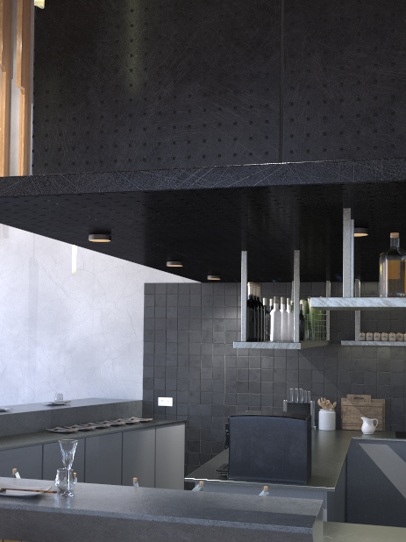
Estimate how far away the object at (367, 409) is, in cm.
731.4
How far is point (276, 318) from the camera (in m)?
5.253
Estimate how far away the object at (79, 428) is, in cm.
691.2
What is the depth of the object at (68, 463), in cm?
327.1
